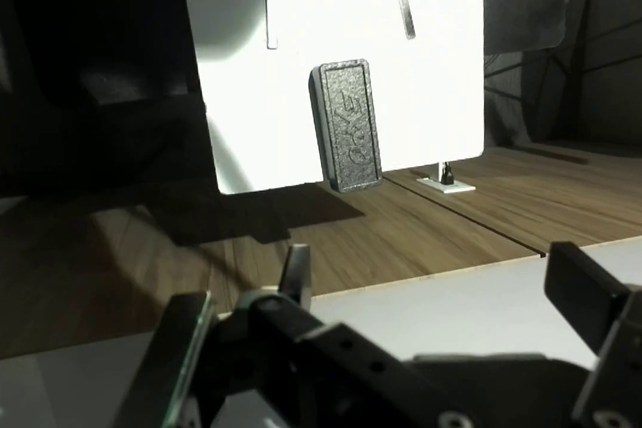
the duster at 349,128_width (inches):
2.4
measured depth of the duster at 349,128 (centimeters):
42.1
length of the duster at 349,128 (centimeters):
12.2
